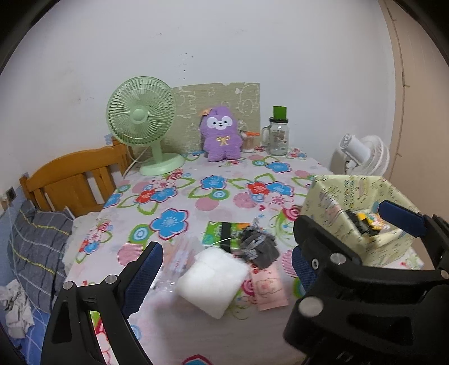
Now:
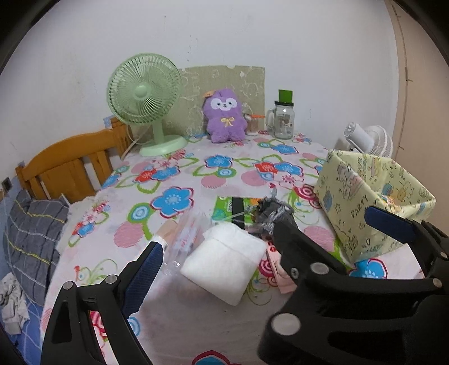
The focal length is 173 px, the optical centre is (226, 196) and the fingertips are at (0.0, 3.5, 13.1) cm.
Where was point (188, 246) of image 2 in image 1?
[181, 267]
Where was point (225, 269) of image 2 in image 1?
[211, 289]
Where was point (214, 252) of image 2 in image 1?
[202, 273]
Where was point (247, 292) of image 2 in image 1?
[230, 308]
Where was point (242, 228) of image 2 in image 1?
[228, 252]
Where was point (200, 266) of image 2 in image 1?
[190, 285]
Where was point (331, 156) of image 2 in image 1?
[315, 182]
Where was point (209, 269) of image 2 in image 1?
[198, 288]
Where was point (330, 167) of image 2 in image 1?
[314, 193]
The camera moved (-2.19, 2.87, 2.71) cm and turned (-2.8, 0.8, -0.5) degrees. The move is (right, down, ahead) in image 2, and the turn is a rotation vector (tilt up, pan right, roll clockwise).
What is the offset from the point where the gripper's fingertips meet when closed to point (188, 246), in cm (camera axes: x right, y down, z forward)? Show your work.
In image 1: (181, 267)
Lens distortion: too large to triangulate
Estimated depth ≈ 21.1 cm
Right of the camera ≈ -4.8 cm
Down from the camera ≈ 6.5 cm
Offset = (right, down, depth) - fingertips = (-4.8, 6.5, 21.1) - (0.0, 3.5, 13.1) = (-4.8, 3.0, 8.0) cm
Would the fingertips close on that exact spot? no
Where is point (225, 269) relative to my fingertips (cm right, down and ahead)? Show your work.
In image 1: (211, 289)
Lens distortion: too large to triangulate
Estimated depth ≈ 17.4 cm
Right of the camera ≈ -0.1 cm
Down from the camera ≈ 7.9 cm
Offset = (right, down, depth) - fingertips = (-0.1, 7.9, 17.4) - (0.0, 3.5, 13.1) = (-0.1, 4.4, 4.3) cm
Would the fingertips close on that exact spot? no
